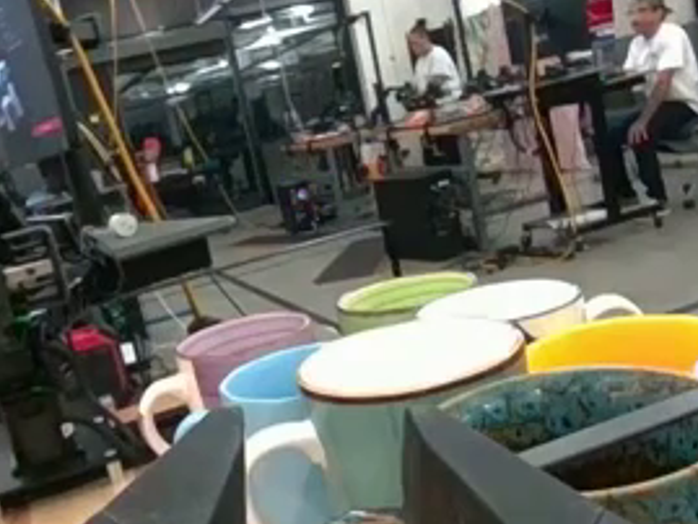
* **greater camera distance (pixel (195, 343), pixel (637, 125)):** pixel (637, 125)
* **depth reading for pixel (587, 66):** 14.7 feet
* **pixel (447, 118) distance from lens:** 15.6 feet
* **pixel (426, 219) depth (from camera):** 14.8 feet
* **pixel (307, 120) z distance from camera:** 17.4 feet
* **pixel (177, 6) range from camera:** 17.2 feet
